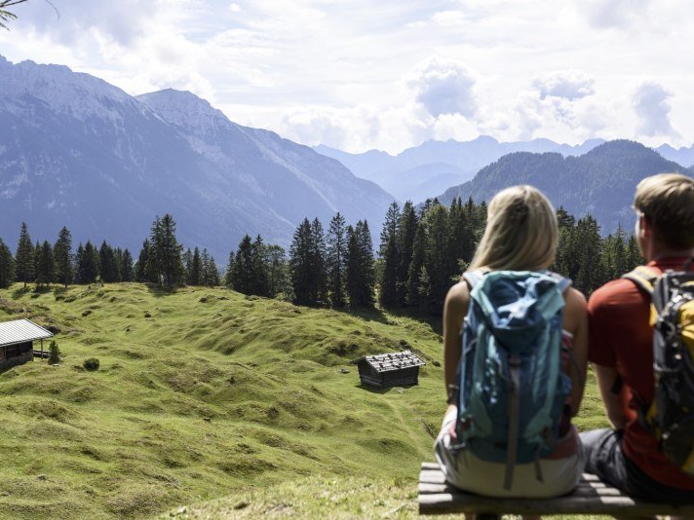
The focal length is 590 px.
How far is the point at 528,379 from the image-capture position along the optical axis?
16.0 feet

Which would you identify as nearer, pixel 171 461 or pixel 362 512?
pixel 362 512

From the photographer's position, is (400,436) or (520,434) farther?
(400,436)

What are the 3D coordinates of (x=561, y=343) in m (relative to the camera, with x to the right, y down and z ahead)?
(1.89, 0.73, 5.15)

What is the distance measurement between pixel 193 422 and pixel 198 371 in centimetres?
1237

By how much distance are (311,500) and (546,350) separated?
36.7ft

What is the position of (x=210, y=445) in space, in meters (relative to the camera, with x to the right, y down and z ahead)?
(-7.54, 10.26, 32.99)

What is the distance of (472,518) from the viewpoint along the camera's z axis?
610cm

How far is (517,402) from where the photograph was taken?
4866 millimetres

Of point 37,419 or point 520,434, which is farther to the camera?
point 37,419

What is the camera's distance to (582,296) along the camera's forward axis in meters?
5.25

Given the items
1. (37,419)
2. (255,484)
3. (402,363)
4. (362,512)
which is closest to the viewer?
(362,512)

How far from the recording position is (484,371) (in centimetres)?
498

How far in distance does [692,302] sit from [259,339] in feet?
231

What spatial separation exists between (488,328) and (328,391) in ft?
165

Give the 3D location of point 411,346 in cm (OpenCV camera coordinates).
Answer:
(863, 1145, 7832)

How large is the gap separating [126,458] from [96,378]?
20.9 meters

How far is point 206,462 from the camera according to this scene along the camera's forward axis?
30064 mm

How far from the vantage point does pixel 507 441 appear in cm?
502

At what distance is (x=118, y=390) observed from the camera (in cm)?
4519

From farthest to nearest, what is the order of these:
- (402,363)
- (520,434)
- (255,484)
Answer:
(402,363) → (255,484) → (520,434)

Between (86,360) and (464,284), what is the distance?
172ft

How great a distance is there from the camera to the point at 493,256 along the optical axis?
5.81 metres
